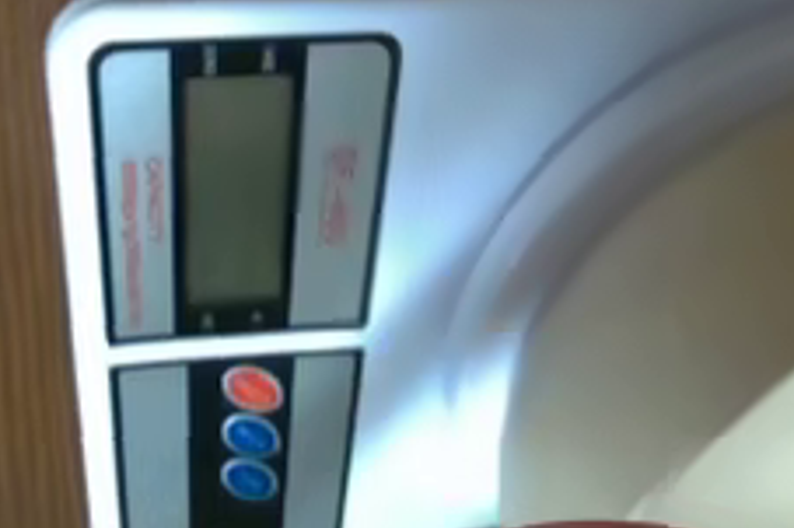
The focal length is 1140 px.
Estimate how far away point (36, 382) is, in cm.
26.0
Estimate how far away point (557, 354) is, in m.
0.21
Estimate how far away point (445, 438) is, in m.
0.28
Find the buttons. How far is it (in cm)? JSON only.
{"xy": [246, 431], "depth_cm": 26.3}
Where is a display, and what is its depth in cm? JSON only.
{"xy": [239, 187], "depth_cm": 21.7}
